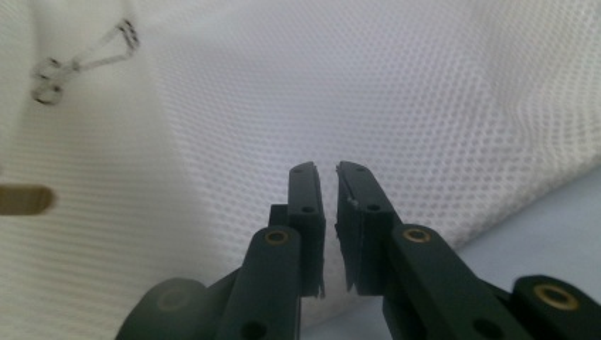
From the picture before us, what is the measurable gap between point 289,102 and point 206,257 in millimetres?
100

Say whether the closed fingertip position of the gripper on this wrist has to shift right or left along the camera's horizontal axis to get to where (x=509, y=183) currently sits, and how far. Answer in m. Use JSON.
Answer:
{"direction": "right", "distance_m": 0.071}

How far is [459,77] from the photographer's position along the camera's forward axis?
0.531 ft

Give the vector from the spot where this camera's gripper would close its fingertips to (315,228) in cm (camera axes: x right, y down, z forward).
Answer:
(-0.5, 0.8, -3.4)

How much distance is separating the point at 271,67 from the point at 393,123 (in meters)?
0.084

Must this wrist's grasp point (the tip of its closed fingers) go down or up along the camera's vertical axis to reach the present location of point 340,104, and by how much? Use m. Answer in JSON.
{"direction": "up", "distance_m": 0.044}

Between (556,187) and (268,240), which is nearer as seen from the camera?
(268,240)

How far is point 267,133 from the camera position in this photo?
16.6cm

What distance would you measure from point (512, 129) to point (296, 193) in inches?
4.01

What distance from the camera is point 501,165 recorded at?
122mm

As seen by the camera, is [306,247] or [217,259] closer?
[306,247]

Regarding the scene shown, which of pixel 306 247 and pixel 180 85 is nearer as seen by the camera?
pixel 306 247

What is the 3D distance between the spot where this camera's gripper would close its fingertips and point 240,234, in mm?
38

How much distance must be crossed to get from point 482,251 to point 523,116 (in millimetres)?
71

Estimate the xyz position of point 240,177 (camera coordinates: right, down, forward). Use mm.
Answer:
(-28, 4, 145)

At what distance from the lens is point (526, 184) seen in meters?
0.113

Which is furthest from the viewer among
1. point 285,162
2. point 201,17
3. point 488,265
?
point 201,17

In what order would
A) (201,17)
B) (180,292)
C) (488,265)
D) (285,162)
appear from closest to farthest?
(180,292), (488,265), (285,162), (201,17)

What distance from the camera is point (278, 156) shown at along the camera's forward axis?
15.4 centimetres

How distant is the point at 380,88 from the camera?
17.6 cm

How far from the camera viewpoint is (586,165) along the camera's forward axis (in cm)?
11.0

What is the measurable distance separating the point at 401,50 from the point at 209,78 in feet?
0.385

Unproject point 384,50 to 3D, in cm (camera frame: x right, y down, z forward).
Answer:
(5.1, -7.2, 18.6)

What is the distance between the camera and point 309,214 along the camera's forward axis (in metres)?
0.078

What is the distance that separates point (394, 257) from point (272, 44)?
168mm

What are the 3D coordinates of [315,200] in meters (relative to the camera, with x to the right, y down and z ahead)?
(0.004, 0.008, 0.085)

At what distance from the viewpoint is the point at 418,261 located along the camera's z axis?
64 mm
